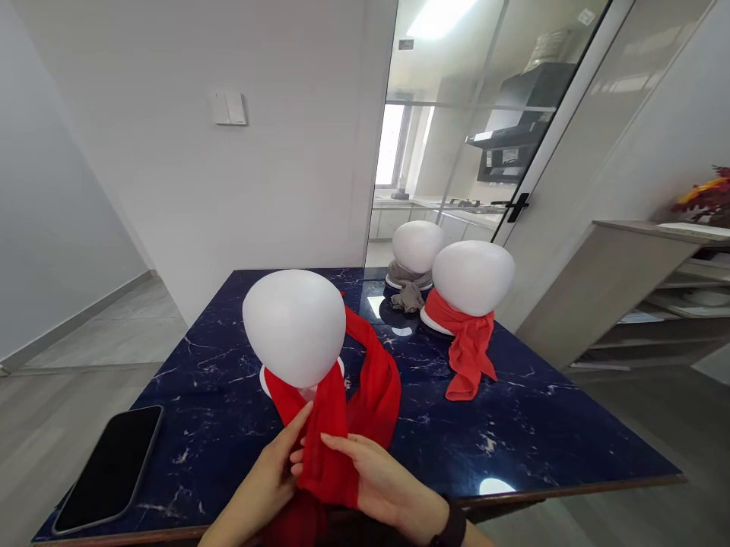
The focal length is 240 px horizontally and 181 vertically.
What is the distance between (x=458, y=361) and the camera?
528mm

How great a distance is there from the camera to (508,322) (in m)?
1.508

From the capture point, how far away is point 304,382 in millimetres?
322

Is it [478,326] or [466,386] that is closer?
[466,386]

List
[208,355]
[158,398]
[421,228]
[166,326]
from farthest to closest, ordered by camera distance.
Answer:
[166,326] > [421,228] > [208,355] > [158,398]

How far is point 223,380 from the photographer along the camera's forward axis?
16.78 inches

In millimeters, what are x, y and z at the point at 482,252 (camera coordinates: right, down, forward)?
(245, -60, 544)

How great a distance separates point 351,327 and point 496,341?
0.354m

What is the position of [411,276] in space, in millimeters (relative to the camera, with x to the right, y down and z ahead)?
(146, 12, 786)

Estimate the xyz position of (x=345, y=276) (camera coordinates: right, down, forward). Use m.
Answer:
(-0.077, 0.015, 0.886)

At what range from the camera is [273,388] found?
1.211 ft

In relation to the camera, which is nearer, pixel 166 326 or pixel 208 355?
pixel 208 355

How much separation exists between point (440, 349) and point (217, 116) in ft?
3.172

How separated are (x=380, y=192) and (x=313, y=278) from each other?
3145 mm

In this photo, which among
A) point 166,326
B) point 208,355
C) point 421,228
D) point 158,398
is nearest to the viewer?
point 158,398

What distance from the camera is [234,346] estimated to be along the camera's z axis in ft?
1.671

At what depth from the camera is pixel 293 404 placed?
13.41 inches

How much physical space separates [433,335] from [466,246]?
295mm

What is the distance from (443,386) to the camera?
470mm

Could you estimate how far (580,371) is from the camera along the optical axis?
4.575 ft

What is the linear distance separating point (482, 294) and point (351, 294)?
368 millimetres

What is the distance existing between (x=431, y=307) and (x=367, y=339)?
201 millimetres

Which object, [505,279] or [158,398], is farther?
[505,279]
